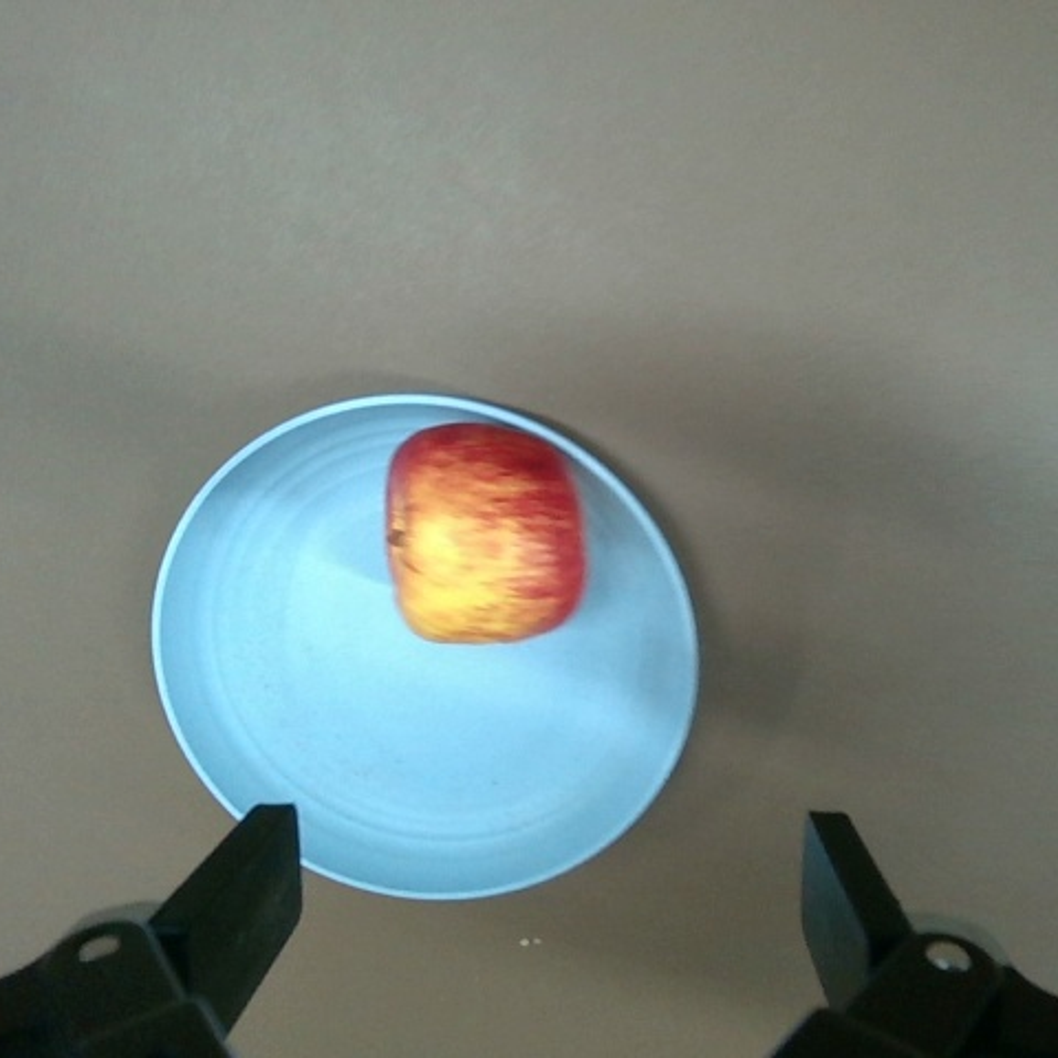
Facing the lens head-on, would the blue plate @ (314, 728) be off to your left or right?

Right.

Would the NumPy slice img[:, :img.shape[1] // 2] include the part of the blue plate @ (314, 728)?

Yes.

